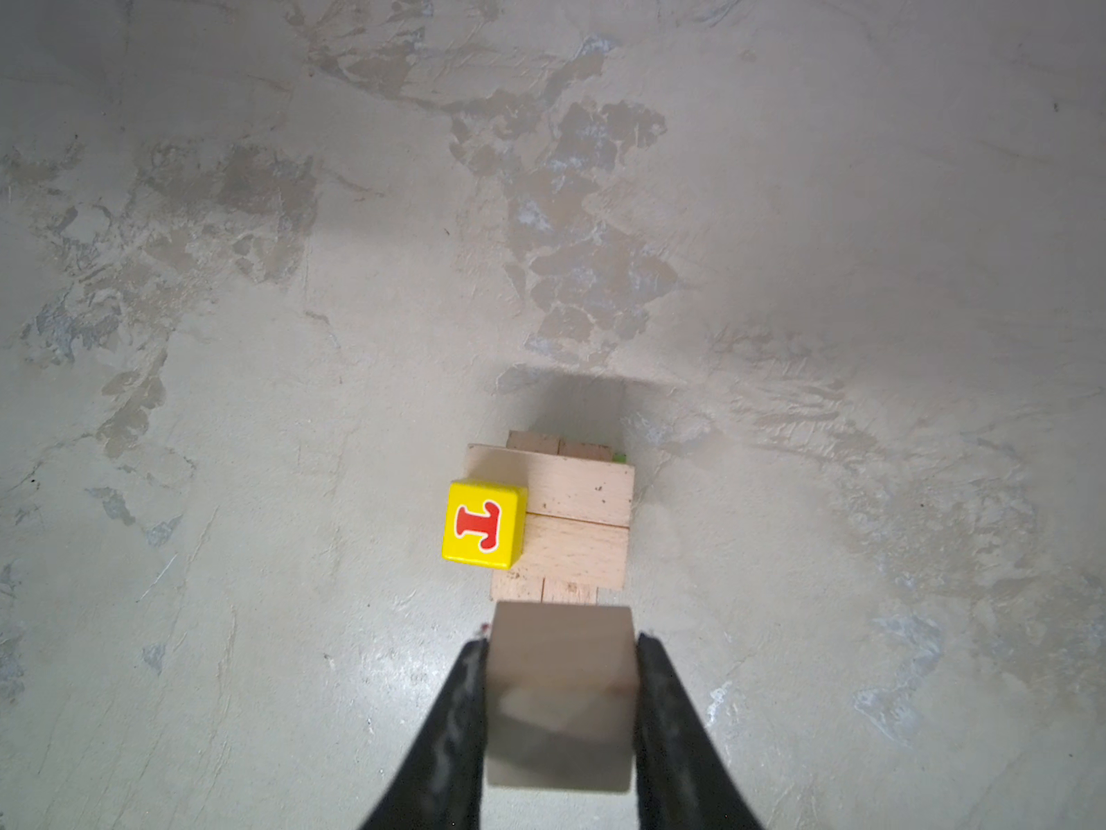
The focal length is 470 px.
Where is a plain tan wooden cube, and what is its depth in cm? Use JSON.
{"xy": [564, 678], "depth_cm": 8.6}
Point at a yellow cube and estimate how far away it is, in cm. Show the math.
Location: (485, 508)
Endpoints: (446, 518), (523, 529)
Size in the image = √((523 − 446)² + (529 − 518)²) = 78 px
Physical size ≈ 3.1 cm
Distance = focal length × physical size ÷ size in the image = 470 × 3.1 ÷ 78 = 18.7 cm
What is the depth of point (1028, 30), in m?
0.242
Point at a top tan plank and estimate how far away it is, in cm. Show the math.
Location: (582, 490)
Endpoints: (466, 474), (632, 496)
Size in the image = √((632 − 466)² + (496 − 474)²) = 167 px
Physical size ≈ 7.3 cm
Distance = focal length × physical size ÷ size in the image = 470 × 7.3 ÷ 167 = 20.5 cm
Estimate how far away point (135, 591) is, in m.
0.294
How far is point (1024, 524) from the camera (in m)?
0.227
